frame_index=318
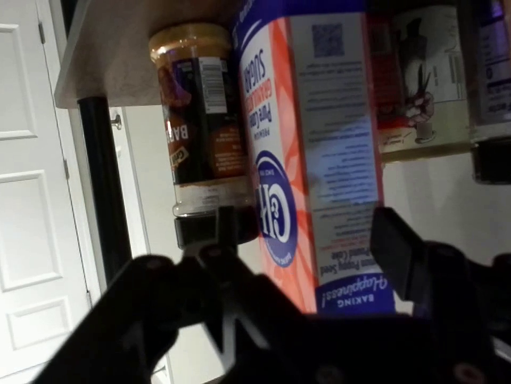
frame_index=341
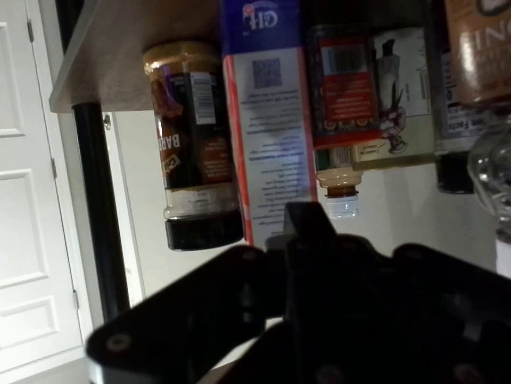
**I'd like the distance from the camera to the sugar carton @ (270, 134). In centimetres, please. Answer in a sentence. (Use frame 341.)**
The depth of the sugar carton @ (270, 134) is 19.4 centimeters.

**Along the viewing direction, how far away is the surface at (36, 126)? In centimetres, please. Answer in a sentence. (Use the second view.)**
The z-distance from the camera to the surface at (36, 126) is 207.0 centimeters.

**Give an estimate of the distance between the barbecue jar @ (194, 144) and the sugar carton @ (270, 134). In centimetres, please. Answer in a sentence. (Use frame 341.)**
The segment joining the barbecue jar @ (194, 144) and the sugar carton @ (270, 134) has a length of 7.9 centimeters.

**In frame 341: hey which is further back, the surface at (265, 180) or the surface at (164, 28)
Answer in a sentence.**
Checking the surface at (265, 180) against the surface at (164, 28), the farther from the camera turns out to be the surface at (164, 28).

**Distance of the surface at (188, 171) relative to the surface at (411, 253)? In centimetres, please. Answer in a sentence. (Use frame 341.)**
The real-world distance between the surface at (411, 253) and the surface at (188, 171) is approximately 16.5 centimeters.

